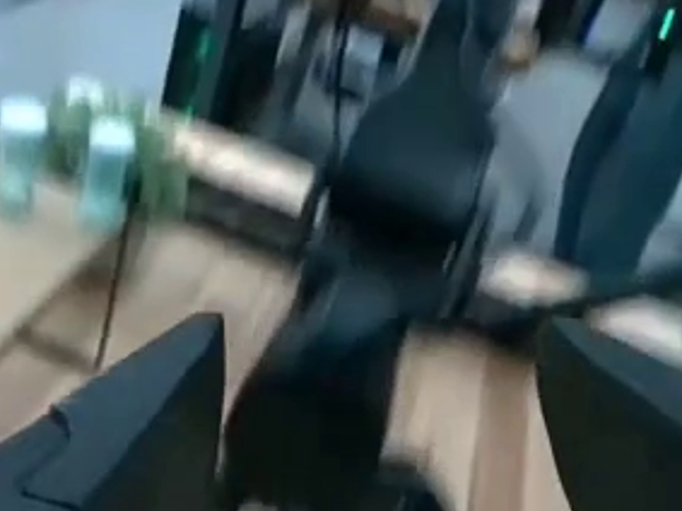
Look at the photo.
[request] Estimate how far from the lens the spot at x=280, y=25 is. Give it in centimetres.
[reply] 251 cm.
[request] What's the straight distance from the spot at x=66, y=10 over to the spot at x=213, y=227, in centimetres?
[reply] 268 cm.
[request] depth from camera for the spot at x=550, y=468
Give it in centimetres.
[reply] 65 cm.
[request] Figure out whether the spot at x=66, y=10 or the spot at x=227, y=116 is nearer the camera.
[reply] The spot at x=227, y=116.
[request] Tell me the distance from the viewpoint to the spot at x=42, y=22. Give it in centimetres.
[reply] 292 cm.
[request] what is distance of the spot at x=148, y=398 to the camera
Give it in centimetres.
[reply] 8 cm.
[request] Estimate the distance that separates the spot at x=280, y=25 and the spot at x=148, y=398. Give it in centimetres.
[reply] 256 cm.
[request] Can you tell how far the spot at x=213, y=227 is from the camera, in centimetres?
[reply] 76 cm.
